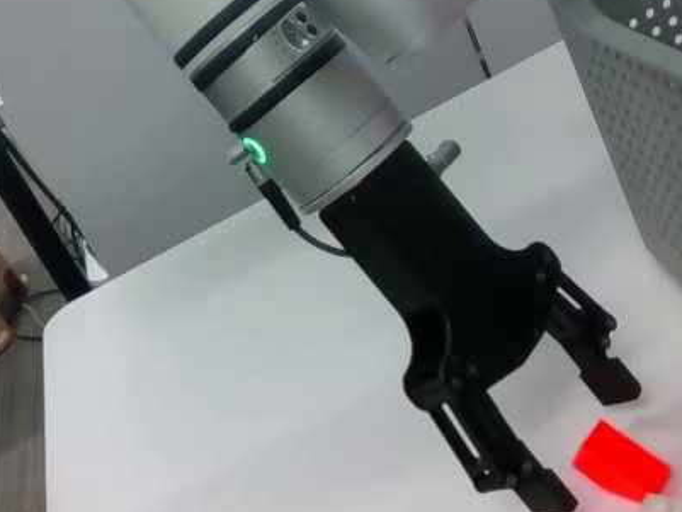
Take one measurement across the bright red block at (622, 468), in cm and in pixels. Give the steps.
Actual size ≈ 2.3 cm
Edges: (606, 492), (639, 444)
Apparent size = √((639 - 606)² + (492 - 444)²) = 58 px
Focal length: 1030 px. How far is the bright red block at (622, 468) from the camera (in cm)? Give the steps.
Distance from the camera = focal length × actual size / apparent size = 1030 × 2.3 / 58 = 40.8 cm
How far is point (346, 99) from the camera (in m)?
0.396
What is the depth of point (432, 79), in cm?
92.0
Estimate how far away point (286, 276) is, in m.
0.686
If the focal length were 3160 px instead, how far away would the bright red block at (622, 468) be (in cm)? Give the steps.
Distance from the camera = focal length × actual size / apparent size = 3160 × 2.3 / 58 = 125.3 cm
